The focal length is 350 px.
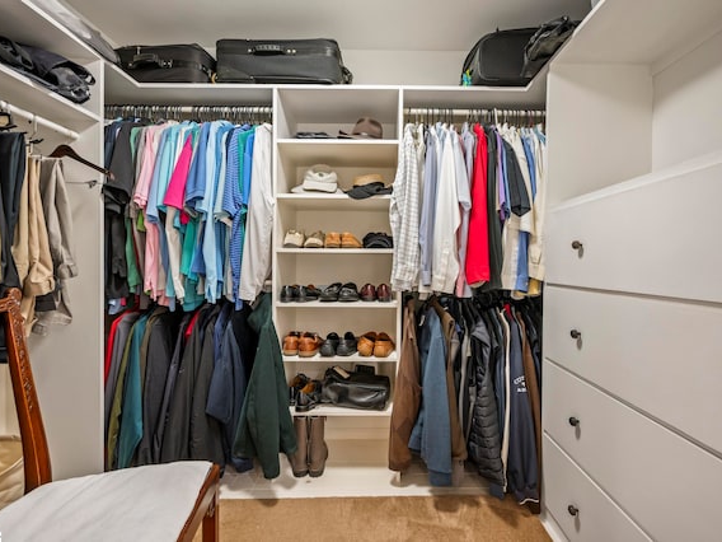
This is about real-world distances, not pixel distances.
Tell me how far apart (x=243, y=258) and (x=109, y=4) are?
1.41m

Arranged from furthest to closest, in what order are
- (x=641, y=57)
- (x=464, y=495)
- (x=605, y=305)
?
(x=464, y=495) → (x=641, y=57) → (x=605, y=305)

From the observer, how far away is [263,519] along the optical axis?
4.96 ft

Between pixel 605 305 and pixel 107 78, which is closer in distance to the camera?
pixel 605 305

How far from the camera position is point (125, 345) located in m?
1.66

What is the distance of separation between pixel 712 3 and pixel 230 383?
2241 mm

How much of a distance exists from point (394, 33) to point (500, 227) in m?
1.22

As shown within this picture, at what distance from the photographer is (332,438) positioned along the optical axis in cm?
208

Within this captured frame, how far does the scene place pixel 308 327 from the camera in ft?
6.84

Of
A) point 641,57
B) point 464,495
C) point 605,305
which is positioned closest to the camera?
point 605,305

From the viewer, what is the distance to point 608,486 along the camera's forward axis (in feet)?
3.41

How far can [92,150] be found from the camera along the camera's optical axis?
4.99 ft

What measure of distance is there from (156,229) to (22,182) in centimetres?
50

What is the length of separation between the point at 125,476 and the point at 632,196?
1703 millimetres

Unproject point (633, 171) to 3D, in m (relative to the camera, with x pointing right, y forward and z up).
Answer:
(1.14, 1.39, 0.42)

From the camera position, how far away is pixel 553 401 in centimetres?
137

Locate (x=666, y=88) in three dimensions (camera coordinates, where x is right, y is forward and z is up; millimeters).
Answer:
(1219, 1321, 726)

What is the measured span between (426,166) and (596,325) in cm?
94

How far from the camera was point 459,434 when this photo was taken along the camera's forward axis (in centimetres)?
153

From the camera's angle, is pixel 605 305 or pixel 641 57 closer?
pixel 605 305

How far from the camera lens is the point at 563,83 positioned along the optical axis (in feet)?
4.61

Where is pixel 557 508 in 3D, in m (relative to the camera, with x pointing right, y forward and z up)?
(0.78, 1.34, -0.94)

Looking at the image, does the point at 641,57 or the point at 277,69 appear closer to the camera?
the point at 641,57
